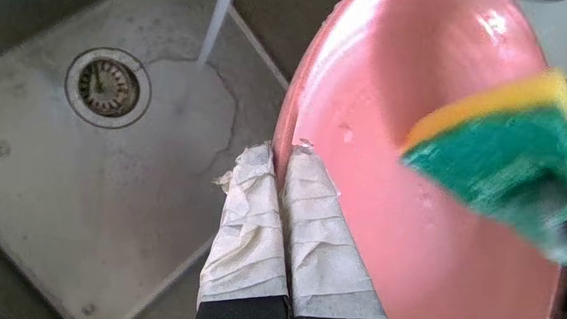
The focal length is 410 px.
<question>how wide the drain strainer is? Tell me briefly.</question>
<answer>I'd estimate 5 in.</answer>
